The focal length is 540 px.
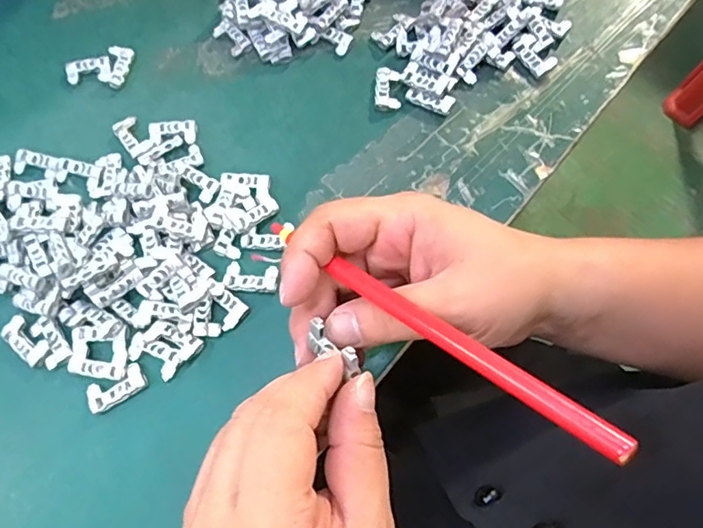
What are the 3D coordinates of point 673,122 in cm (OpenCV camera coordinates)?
(70.9, -31.1, 117.8)

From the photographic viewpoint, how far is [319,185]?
0.332 metres

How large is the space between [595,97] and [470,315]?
221mm

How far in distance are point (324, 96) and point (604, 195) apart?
3.164ft

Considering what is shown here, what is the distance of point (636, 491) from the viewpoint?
17.0 cm

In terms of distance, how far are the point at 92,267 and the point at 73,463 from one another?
0.104m

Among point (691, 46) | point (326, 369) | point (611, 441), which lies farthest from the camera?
point (691, 46)

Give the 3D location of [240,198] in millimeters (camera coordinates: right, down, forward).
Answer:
(-67, -39, 322)

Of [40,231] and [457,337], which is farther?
[40,231]

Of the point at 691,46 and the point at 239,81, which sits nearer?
the point at 239,81

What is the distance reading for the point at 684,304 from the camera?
0.244 meters

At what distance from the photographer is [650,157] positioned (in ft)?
3.821

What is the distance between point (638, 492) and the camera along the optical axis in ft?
0.555

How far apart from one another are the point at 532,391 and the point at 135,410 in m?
0.209

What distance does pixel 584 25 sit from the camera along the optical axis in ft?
1.207

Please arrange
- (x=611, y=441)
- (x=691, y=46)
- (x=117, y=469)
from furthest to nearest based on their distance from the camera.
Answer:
(x=691, y=46), (x=117, y=469), (x=611, y=441)

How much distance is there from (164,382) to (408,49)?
0.259 meters

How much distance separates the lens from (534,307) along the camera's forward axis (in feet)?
0.715

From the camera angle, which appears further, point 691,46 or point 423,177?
point 691,46

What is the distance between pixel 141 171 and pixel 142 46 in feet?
0.367

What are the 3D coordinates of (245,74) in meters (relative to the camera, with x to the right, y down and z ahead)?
(-0.072, -0.130, 0.366)

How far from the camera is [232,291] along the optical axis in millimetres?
303

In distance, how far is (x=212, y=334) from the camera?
0.296 m
